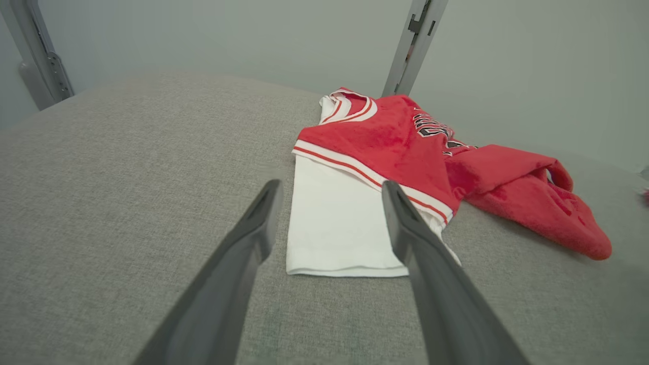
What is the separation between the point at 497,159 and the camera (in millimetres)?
250

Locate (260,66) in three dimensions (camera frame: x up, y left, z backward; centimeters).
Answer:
(30.3, 17.8, -68.6)

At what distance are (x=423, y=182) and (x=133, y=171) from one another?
10.33 inches

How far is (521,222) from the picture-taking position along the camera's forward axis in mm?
221

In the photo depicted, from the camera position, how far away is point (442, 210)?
21.2 centimetres

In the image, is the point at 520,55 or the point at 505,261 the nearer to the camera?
the point at 505,261

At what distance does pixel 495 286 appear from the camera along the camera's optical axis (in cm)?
18.8

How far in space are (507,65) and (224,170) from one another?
775mm

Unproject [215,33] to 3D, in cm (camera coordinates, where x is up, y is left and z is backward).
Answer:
(37.3, 28.9, -64.1)

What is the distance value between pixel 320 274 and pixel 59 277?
16.6 centimetres

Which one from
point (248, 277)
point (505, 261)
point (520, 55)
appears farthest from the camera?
point (520, 55)

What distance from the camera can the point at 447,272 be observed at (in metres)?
0.06

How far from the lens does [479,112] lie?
72.9cm

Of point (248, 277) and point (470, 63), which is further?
point (470, 63)

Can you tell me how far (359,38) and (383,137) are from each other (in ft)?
1.54

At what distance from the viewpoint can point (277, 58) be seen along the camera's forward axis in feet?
2.21

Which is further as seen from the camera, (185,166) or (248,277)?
(185,166)

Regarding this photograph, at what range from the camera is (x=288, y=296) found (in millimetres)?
159

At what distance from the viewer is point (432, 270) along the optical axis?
2.55 inches

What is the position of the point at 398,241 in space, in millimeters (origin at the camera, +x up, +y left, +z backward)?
(-22, -24, -80)

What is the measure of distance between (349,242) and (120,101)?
328mm

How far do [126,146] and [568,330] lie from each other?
1.334 ft

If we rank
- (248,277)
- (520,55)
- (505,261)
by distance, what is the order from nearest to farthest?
(248,277) < (505,261) < (520,55)
